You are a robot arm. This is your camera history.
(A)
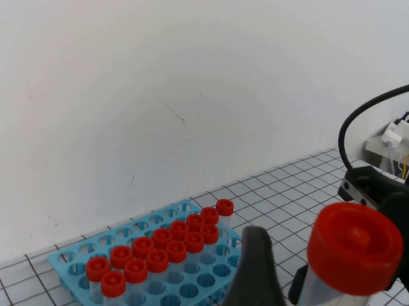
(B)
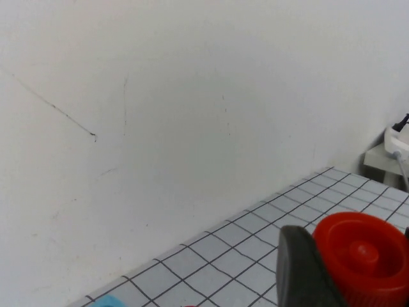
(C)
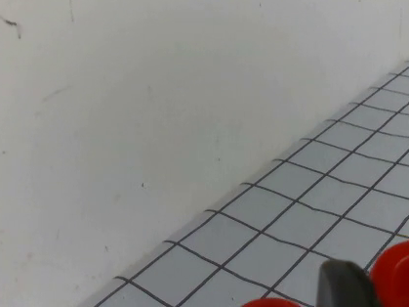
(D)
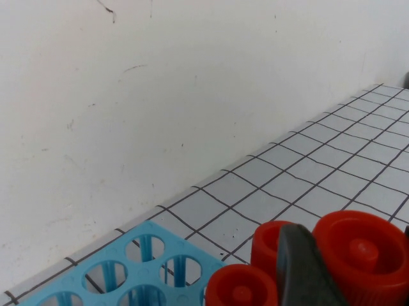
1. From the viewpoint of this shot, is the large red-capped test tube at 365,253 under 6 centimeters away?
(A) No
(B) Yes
(A) No
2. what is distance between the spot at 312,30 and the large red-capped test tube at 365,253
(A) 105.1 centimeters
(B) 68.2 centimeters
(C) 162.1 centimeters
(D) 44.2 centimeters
(D) 44.2 centimeters
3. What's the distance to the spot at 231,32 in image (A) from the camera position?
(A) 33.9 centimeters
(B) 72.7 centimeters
(B) 72.7 centimeters
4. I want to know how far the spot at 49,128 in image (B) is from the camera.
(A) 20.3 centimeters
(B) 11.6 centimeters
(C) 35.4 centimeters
(C) 35.4 centimeters
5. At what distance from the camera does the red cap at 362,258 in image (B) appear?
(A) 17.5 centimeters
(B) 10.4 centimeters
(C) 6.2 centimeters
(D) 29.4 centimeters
(B) 10.4 centimeters
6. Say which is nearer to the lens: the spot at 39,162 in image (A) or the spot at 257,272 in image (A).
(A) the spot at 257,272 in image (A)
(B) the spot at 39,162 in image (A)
(A) the spot at 257,272 in image (A)
